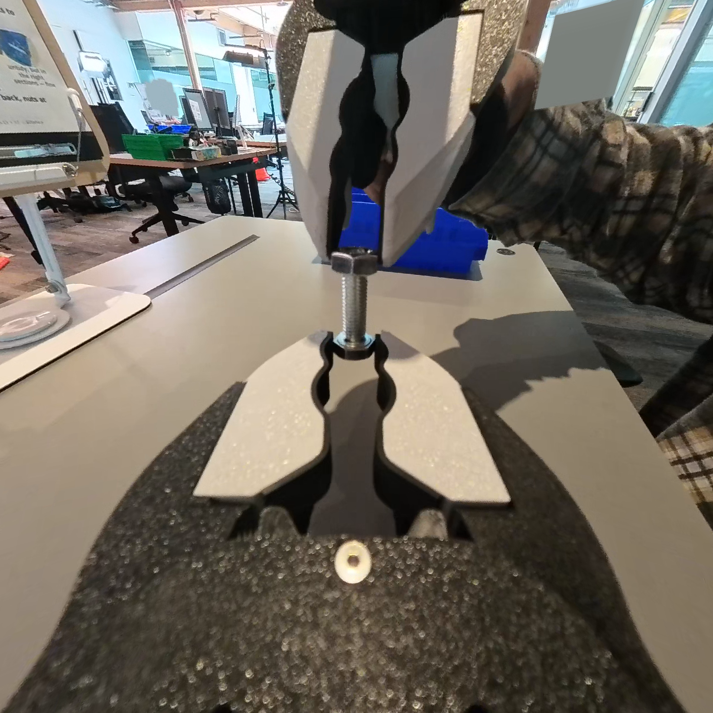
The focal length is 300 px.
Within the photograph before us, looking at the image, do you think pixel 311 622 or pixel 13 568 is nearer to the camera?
pixel 311 622

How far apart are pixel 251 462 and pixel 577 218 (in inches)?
12.61

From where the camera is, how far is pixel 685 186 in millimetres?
247

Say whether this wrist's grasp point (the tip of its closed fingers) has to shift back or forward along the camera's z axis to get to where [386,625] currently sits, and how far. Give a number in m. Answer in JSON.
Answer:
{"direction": "back", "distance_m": 0.101}

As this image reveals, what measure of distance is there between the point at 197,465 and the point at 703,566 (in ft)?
0.936

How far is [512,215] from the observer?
24.6 cm

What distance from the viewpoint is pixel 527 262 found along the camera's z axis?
57.0cm

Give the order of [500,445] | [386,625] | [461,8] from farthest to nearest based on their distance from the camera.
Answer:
[461,8], [500,445], [386,625]

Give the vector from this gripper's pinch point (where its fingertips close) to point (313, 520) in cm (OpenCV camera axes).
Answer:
(-2.7, 11.6, 5.1)

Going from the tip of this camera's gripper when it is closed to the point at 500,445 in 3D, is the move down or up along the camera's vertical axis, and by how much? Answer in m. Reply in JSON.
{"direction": "down", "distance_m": 0.032}

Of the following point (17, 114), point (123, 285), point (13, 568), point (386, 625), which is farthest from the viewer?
point (123, 285)

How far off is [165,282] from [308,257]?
0.241 metres

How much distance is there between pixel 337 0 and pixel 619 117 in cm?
23.4

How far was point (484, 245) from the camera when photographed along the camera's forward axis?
479 mm

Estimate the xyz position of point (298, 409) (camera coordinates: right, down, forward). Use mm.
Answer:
(-17, 15, 85)

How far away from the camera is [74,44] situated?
4587mm

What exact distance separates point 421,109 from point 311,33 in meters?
0.064

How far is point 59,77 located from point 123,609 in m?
0.514

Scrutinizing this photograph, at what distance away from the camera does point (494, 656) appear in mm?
40

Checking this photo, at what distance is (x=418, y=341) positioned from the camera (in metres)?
0.356

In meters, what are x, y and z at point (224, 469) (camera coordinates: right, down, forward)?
(-0.030, 0.026, 0.068)

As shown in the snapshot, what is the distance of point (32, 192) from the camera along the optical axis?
30.2 centimetres

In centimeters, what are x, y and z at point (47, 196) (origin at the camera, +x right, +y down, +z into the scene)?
(-318.3, -165.2, 308.4)

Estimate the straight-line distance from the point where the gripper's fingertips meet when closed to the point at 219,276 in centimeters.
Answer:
43.3

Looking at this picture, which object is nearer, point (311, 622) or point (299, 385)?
point (311, 622)

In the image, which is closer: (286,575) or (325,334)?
(286,575)

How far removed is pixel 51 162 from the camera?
31.3 cm
